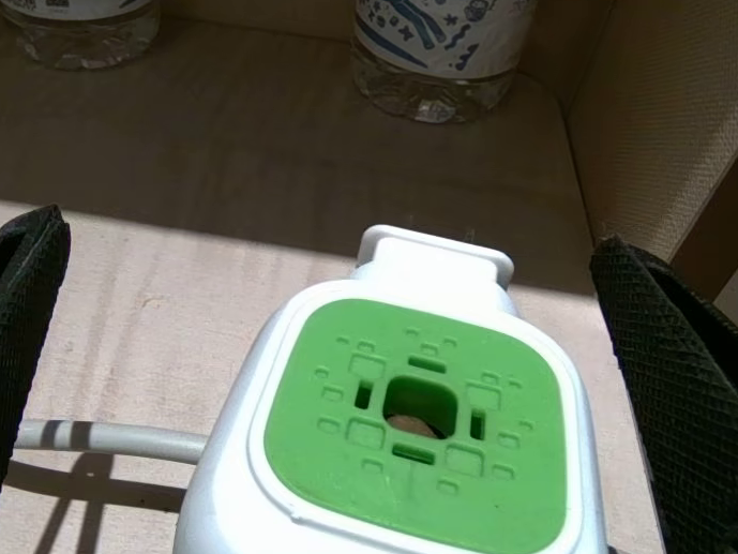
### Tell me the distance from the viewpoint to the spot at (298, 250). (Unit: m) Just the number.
0.220

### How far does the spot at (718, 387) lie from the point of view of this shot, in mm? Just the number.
91

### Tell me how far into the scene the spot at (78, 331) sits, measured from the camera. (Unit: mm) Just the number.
182

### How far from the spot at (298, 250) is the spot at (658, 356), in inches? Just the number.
5.2

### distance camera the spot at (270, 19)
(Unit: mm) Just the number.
323

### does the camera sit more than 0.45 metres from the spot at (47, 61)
no

